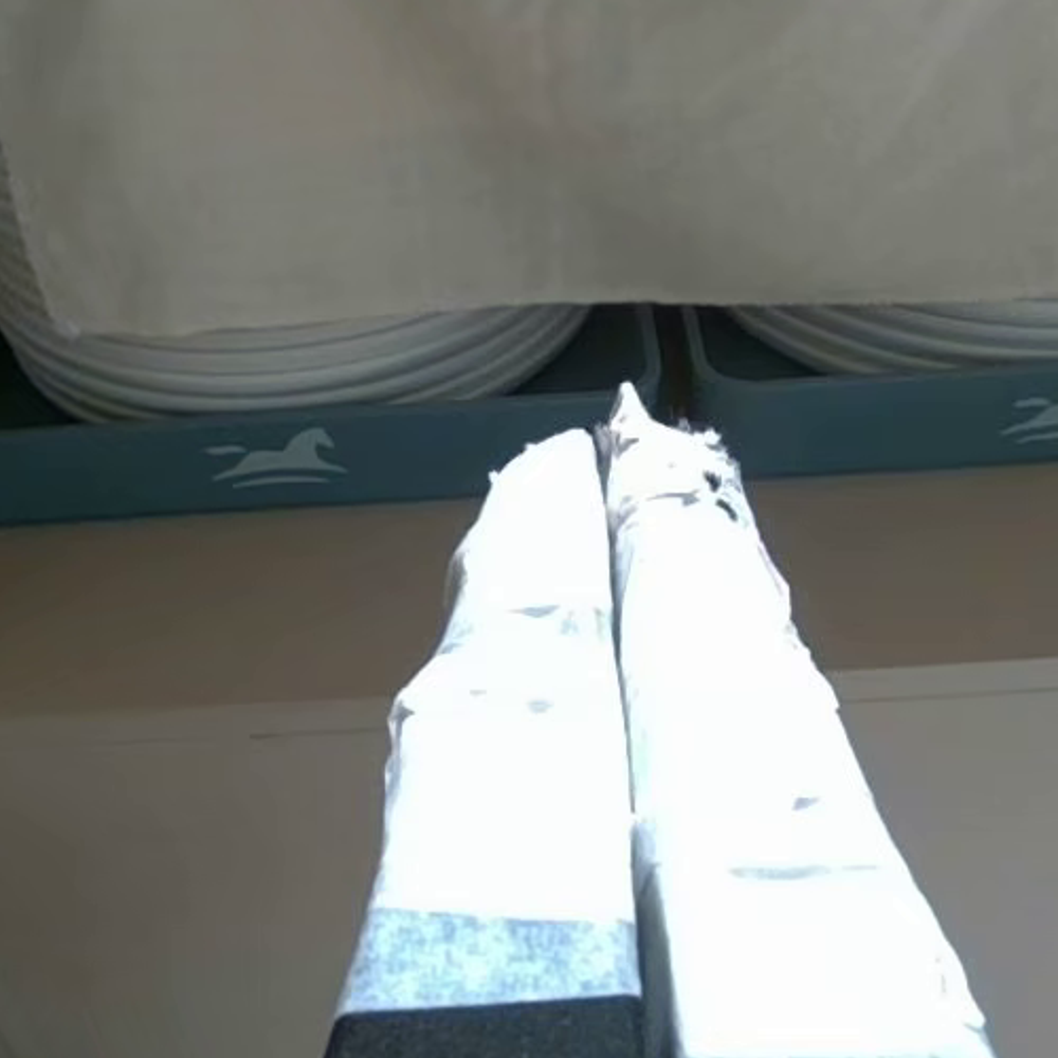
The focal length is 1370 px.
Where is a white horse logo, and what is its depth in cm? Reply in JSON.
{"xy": [293, 464], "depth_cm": 44.1}
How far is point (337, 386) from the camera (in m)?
0.426
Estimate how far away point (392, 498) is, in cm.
44.9
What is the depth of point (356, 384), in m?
0.426
